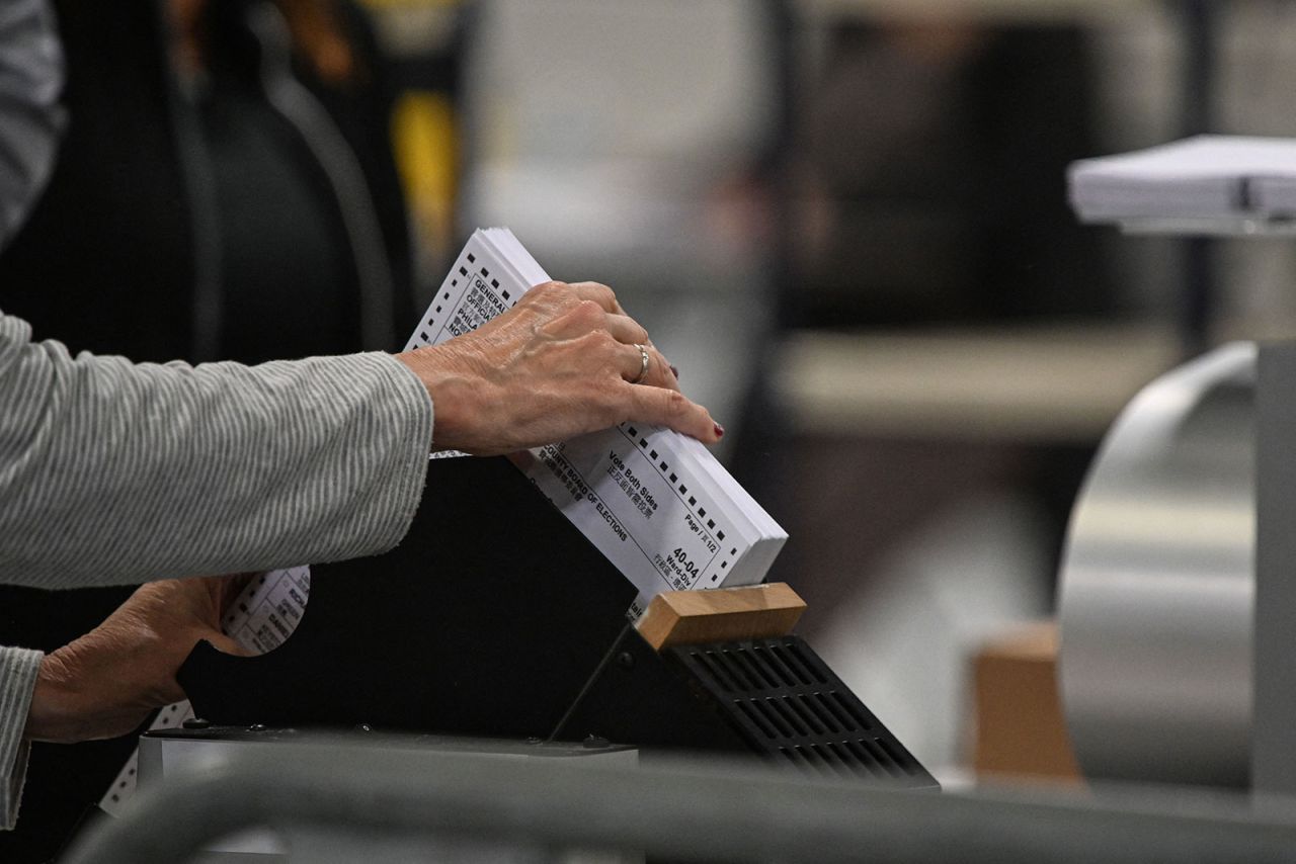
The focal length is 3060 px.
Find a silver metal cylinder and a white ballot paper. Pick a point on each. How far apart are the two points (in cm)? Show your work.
Silver metal cylinder: pixel (1167, 585), depth ≈ 188.7 cm
White ballot paper: pixel (620, 461), depth ≈ 152.4 cm
Gap across the image ≈ 34.4 cm
Depth gap = 188.7 - 152.4 = 36.3 cm
Total distance = √(gap across the image² + depth gap²) = √(34.4² + 36.3²) = 50.0 cm
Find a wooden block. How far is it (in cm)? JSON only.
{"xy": [721, 615], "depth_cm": 148.6}
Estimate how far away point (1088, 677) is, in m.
1.919
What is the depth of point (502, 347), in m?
1.520
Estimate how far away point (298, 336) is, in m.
2.764
